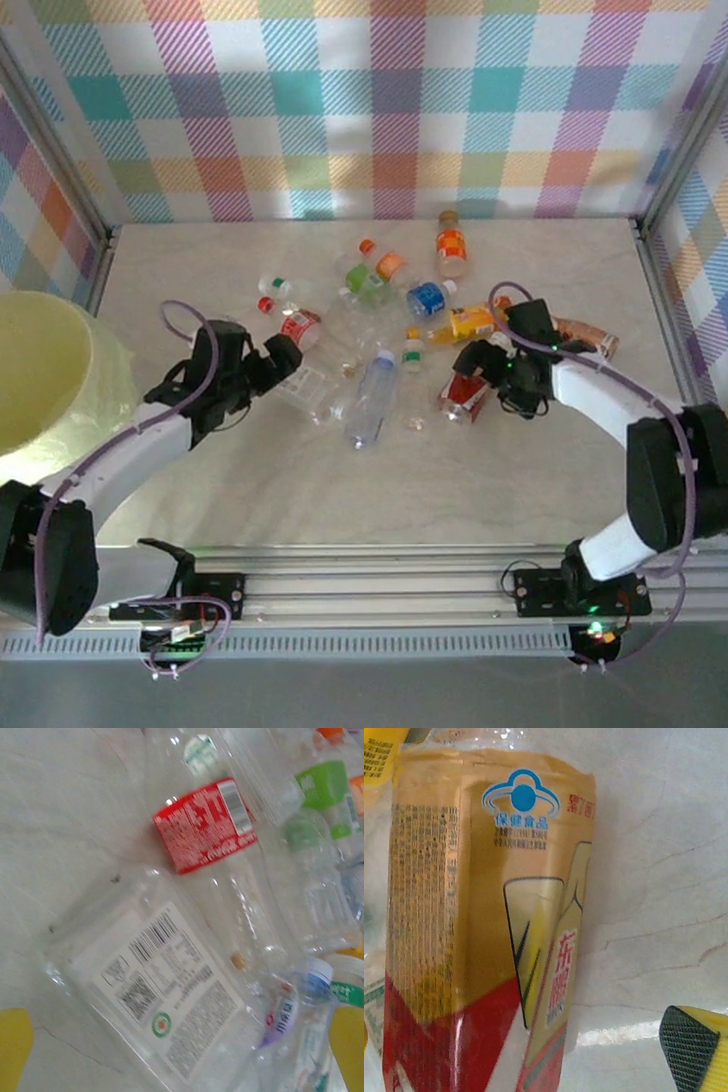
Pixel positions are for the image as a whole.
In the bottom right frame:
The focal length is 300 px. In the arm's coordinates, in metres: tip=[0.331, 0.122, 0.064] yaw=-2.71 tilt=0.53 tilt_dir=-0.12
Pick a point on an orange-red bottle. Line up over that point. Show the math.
Orange-red bottle: pixel (489, 932)
Spot straight below the gripper: (513, 1023)
Offset right in the image ≈ -0.001 m
Offset up in the image ≈ 0.031 m
Image right, in the arm's axes = (cos(yaw), sin(yaw)) = (cos(-2.71), sin(-2.71)) = (-0.908, -0.418)
Image up, in the arm's axes = (-sin(yaw), cos(yaw)) = (0.418, -0.908)
Move = offset right × image right + offset up × image up = -0.001 × (-0.908, -0.418) + 0.031 × (0.418, -0.908) = (0.014, -0.028) m
New position = tip + move = (0.331, 0.122) + (0.014, -0.028) = (0.345, 0.094) m
Length of the move = √(0.014² + (-0.028)²) = 0.031 m
Lined up to begin with (within 0.02 m)? 0.031 ≥ 0.02, so no
